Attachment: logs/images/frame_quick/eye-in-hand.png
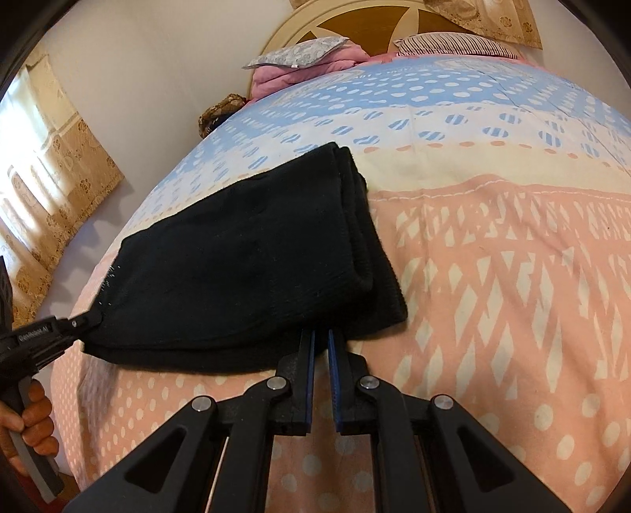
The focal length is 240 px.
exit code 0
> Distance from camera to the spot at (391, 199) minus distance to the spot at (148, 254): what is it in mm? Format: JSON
{"value_mm": -35}
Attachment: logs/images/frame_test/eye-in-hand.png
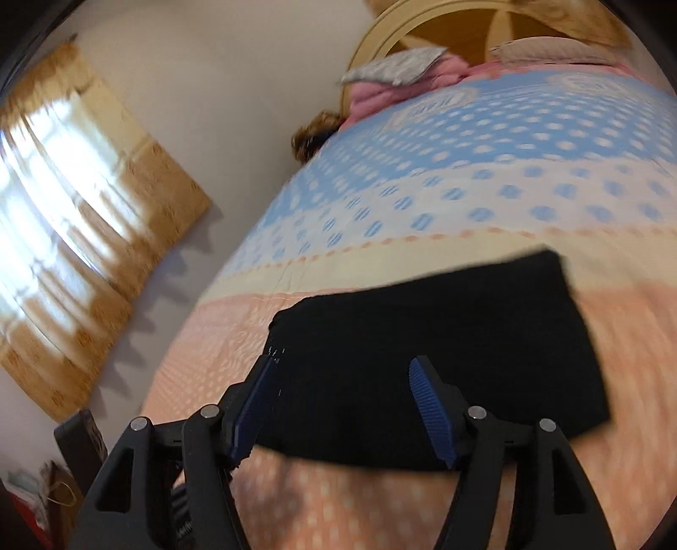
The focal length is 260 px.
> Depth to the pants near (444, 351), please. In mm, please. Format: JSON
{"value_mm": 151}
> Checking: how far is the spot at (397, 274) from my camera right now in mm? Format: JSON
{"value_mm": 267}
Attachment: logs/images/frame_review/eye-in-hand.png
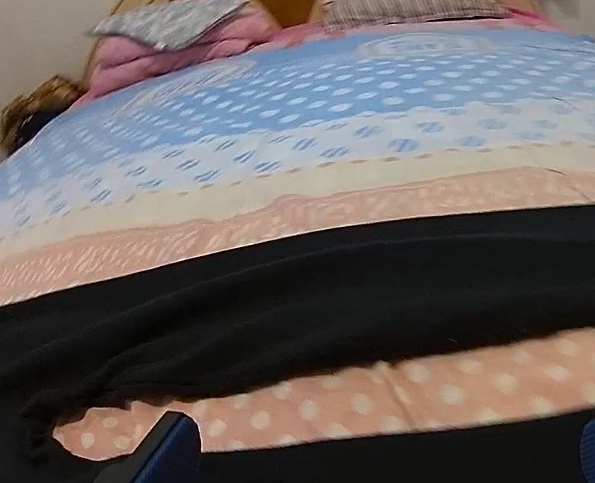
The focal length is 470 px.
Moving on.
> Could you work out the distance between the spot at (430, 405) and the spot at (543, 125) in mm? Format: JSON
{"value_mm": 386}
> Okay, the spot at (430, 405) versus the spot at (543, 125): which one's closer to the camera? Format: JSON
{"value": "spot at (430, 405)"}
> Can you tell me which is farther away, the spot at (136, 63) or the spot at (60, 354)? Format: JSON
{"value": "spot at (136, 63)"}
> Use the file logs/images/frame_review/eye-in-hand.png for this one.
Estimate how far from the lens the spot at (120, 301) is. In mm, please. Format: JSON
{"value_mm": 284}
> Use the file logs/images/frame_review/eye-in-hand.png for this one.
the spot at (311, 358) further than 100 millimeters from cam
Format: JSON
{"value": true}
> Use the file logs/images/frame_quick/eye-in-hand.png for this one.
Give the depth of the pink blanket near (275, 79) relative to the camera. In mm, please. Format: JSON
{"value_mm": 853}
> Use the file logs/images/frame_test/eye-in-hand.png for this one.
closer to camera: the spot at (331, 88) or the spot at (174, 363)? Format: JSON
{"value": "spot at (174, 363)"}
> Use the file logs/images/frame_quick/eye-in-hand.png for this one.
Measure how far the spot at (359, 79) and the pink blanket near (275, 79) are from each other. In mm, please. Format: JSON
{"value_mm": 584}
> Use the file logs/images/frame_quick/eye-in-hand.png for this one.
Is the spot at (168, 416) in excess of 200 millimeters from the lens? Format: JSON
{"value": false}
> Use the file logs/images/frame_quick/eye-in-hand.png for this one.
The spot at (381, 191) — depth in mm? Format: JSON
{"value_mm": 166}
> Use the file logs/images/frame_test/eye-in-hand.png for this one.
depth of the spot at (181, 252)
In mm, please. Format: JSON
{"value_mm": 1221}
